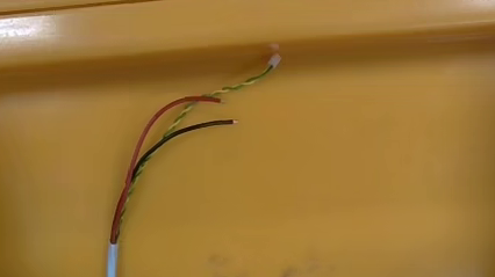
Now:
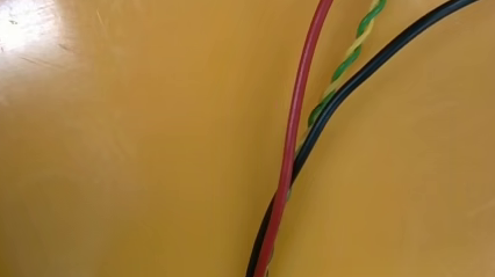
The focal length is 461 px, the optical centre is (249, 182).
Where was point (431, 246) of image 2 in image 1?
[194, 222]
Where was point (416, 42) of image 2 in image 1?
[189, 145]
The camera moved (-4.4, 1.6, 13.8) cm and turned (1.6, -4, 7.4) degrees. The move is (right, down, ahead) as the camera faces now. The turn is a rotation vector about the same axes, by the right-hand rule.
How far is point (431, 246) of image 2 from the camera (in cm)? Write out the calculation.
In image 1: (194, 222)
Lens distortion: small
Without the rotation = (194, 222) rotated by (-1.6, 4, -7.4) degrees = (233, 239)
Shift in x = 233 - 431 = -198 px
Pixels from centre = 233 - 249 = -16 px
Depth = (focal length * move right - pixels from centre * move ahead) / shift = (461 * (-4.4) - (-16) * 13.8) / (-198) = (-2028.4 - (-220.8)) / (-198) = -1807.6 / (-198) = 9.1 cm
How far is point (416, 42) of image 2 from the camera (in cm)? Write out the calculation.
In image 1: (189, 145)
Lens distortion: small
Without the rotation = (189, 145) rotated by (-1.6, 4, -7.4) degrees = (218, 164)
Shift in x = 218 - 416 = -198 px
Pixels from centre = 218 - 249 = -31 px
Depth = (focal length * move right - pixels from centre * move ahead) / shift = (461 * (-4.4) - (-31) * 13.8) / (-198) = (-2028.4 - (-427.8)) / (-198) = -1600.6 / (-198) = 8.1 cm
